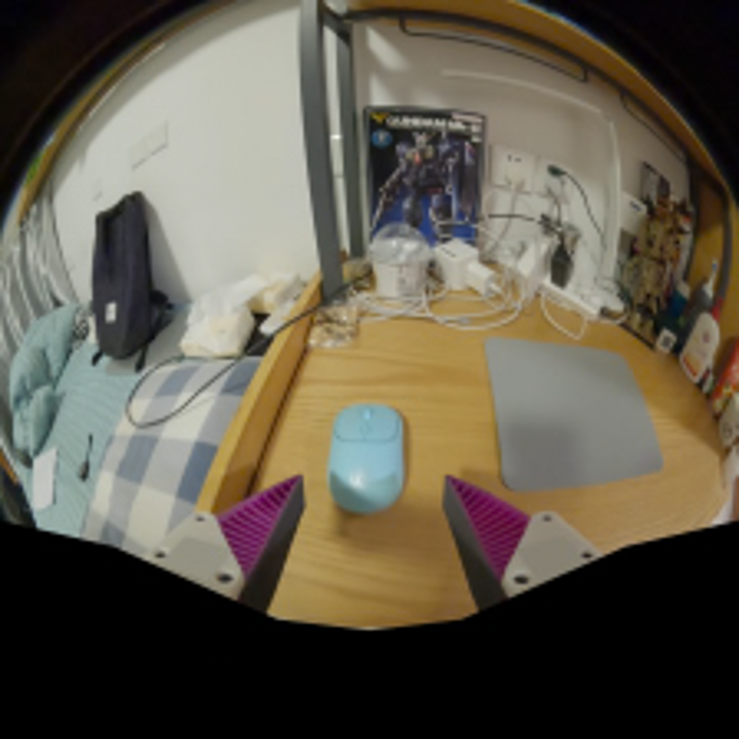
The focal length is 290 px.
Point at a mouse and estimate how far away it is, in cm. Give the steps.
Pixel: (361, 456)
Edge pixels: (331, 458), (404, 458)
Apparent span = 404 - 331 = 73 px
Physical span ~ 6.2 cm
Distance = focal length * physical span / apparent span = 290 * 6.2 / 73 = 24.6 cm
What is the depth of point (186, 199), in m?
0.53
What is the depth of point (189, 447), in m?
0.29
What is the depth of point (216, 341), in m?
0.49
